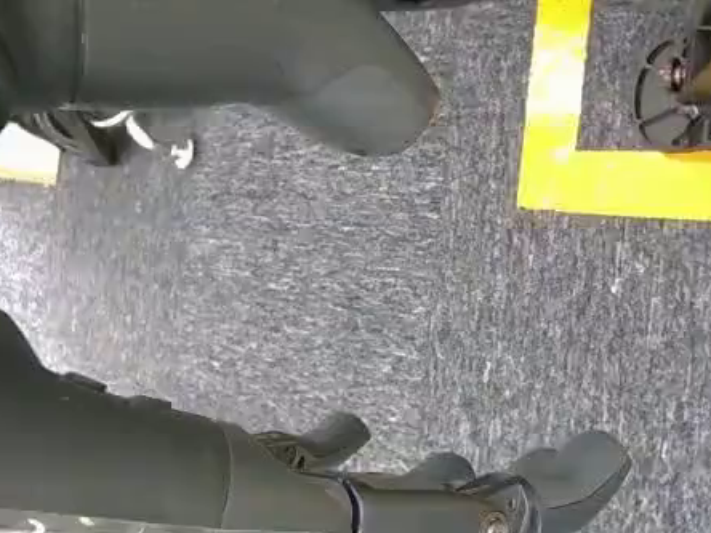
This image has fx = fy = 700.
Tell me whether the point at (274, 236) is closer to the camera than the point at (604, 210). no
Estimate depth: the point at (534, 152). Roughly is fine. 0.67 m
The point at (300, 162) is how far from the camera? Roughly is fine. 0.91 m
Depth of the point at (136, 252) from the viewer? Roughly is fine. 1.17 m
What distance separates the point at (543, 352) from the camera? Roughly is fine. 0.66 m
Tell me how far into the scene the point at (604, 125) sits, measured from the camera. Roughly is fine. 0.62 m
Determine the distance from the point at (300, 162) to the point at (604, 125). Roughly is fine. 0.41 m
